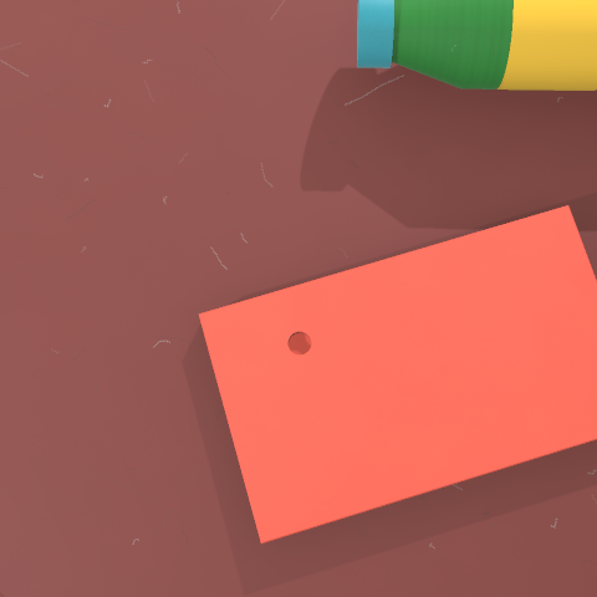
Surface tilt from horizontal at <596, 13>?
Around 15 deg.

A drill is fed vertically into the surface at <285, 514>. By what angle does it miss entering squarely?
Around 0 deg.

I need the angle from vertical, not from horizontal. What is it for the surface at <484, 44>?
Around 47 deg.

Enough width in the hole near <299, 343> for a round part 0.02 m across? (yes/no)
No.

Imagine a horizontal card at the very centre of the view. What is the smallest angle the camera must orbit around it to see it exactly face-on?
Around 11 deg.

